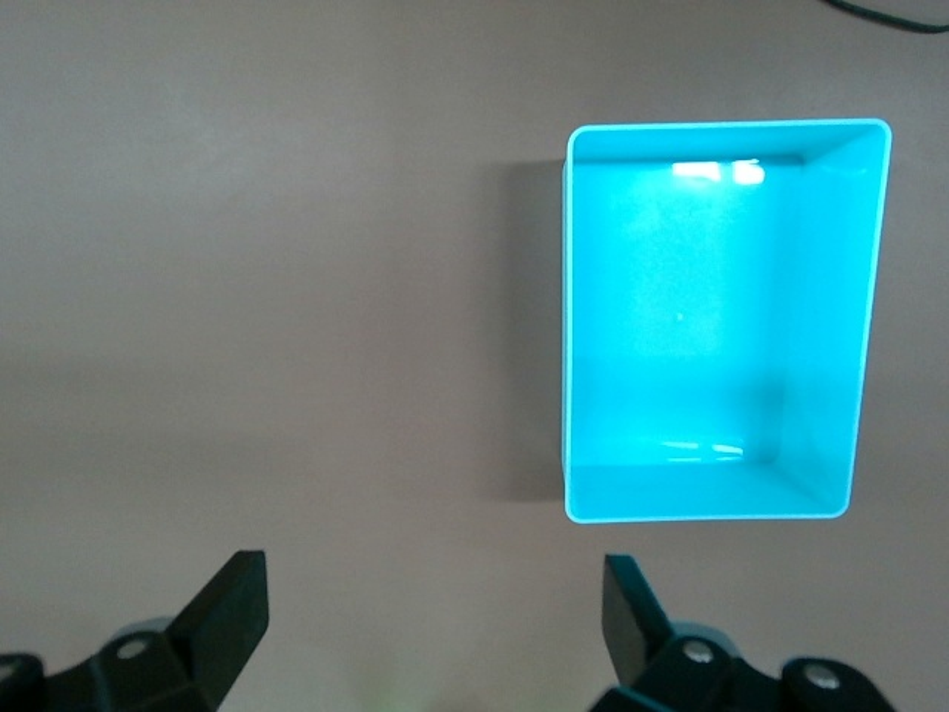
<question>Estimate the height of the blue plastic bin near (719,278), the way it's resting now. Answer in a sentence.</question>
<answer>I'd say 3.8 inches.</answer>
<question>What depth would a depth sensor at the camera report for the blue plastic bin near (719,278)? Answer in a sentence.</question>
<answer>That's 21.4 inches.</answer>
